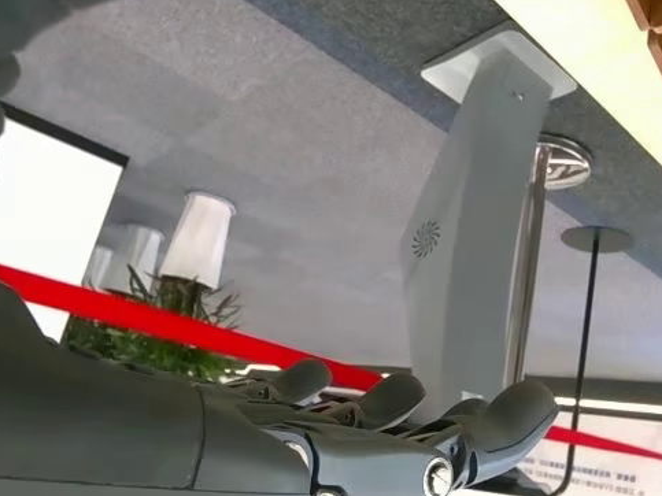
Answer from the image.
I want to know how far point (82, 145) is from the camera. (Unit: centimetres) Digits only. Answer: 260.9
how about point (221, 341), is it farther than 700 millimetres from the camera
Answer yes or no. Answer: Yes.
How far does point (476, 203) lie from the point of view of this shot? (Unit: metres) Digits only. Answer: 1.272
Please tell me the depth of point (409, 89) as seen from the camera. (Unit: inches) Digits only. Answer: 67.0
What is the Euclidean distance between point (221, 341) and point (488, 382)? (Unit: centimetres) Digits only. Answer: 55.8
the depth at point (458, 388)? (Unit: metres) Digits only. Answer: 1.176
